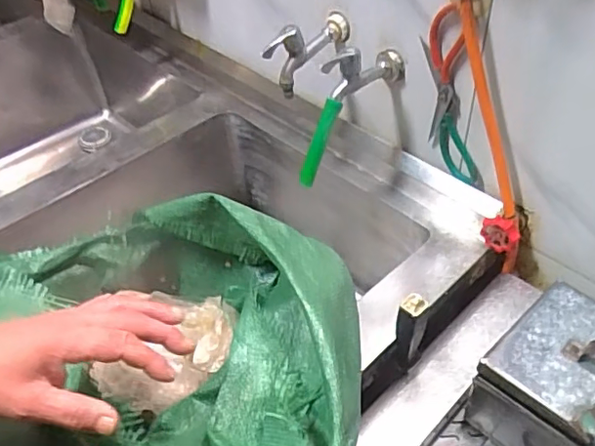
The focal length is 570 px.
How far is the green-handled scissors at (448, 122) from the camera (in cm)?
81.7
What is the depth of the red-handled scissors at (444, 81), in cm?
78.0
